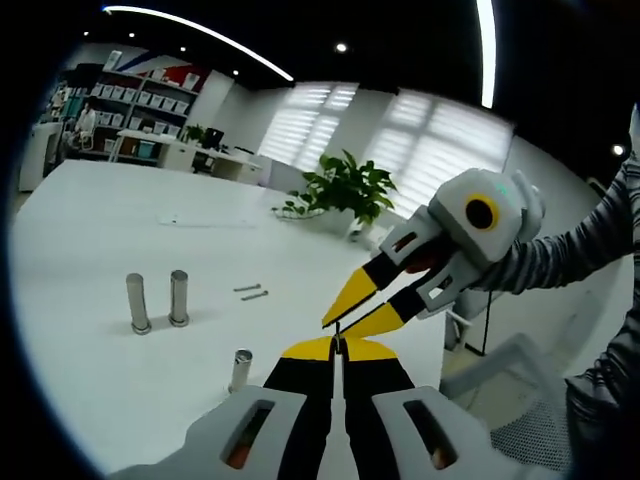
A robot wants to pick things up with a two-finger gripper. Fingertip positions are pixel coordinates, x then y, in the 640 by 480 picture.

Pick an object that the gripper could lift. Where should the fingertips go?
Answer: [[161, 295], [196, 299]]

